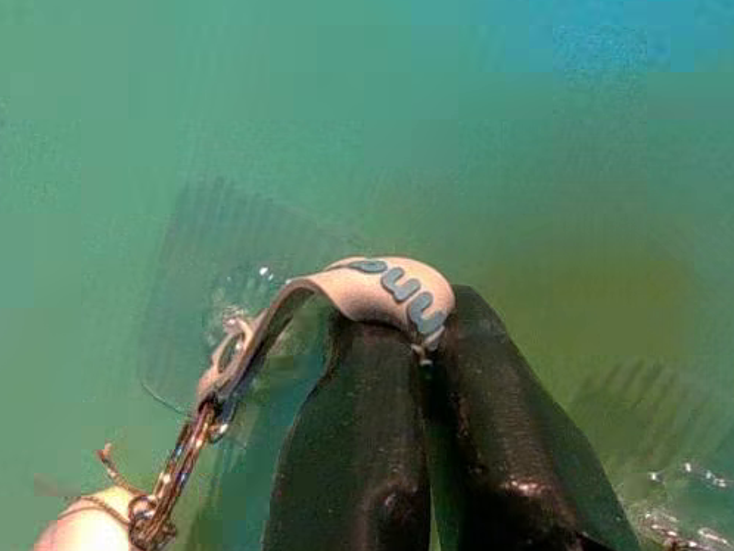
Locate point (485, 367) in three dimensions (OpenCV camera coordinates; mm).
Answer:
(14, 11, 72)

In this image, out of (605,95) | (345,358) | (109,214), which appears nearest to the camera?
(345,358)

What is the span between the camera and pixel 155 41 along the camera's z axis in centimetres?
12.7

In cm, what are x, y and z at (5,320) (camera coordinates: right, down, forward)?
(-9.5, 1.2, 15.6)

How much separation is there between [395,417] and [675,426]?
6.3 centimetres

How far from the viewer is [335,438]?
64mm

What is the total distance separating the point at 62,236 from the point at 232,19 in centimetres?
6.7

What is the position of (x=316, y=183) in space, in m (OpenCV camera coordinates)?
(-0.010, -0.018, 0.118)

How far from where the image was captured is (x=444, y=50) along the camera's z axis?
0.106m

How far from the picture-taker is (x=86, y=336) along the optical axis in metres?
0.146

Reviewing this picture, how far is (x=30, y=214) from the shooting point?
0.484 ft

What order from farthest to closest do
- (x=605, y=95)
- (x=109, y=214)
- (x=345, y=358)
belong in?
(x=109, y=214)
(x=605, y=95)
(x=345, y=358)

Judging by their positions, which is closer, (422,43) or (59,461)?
(422,43)

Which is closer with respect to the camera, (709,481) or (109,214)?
(709,481)

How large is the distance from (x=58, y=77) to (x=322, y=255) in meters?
0.076

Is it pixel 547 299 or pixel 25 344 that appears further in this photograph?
pixel 25 344

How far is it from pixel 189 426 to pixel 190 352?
16 mm

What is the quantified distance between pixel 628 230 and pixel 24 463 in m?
0.158

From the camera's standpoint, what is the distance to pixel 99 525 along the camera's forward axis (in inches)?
4.71

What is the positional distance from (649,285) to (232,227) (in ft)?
0.266

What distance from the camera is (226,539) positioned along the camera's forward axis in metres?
0.130

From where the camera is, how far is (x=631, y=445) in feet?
0.346

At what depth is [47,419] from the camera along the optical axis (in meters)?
0.153
